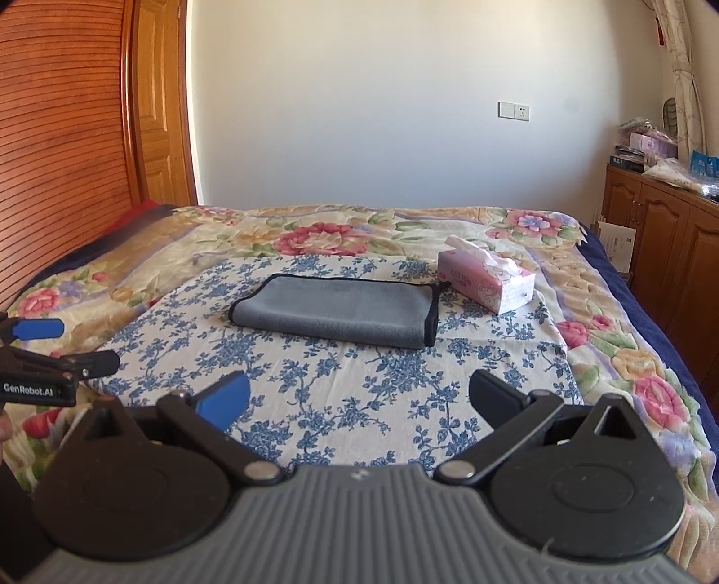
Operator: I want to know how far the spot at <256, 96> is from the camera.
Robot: 161.9 centimeters
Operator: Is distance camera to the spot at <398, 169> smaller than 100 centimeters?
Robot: no
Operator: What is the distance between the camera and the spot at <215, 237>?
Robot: 91.7 centimeters
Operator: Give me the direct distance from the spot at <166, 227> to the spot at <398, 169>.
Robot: 121.8 centimeters
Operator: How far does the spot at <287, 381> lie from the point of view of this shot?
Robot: 36.5 centimeters
